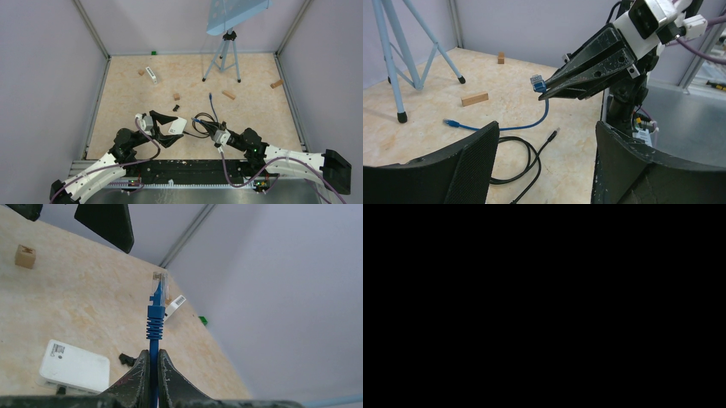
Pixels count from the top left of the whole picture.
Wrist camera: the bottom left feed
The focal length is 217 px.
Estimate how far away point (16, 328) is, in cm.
33.3
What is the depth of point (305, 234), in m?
0.63
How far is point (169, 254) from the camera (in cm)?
95.6
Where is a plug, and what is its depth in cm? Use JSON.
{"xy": [158, 286], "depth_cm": 13.6}
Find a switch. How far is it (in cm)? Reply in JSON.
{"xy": [74, 367], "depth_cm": 32.6}
